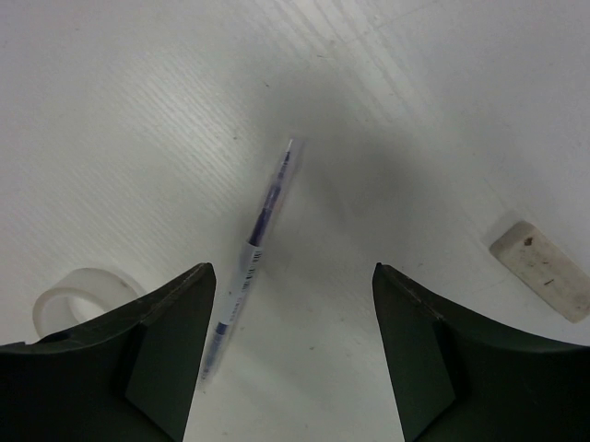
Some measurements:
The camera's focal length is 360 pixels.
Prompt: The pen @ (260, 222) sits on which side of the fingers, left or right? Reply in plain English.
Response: Easy: left.

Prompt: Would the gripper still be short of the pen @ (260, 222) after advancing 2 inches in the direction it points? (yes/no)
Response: No

